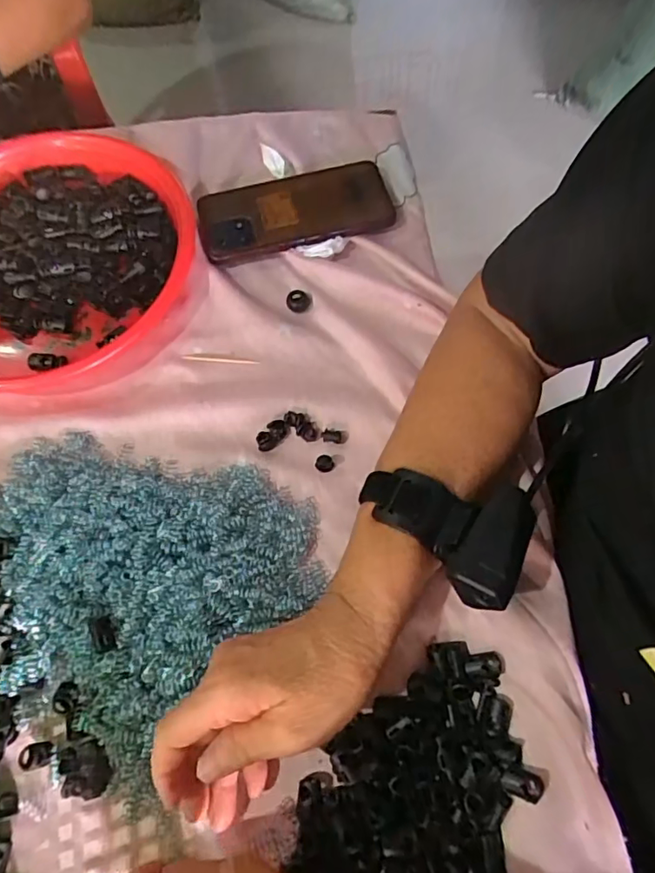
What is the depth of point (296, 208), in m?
0.461
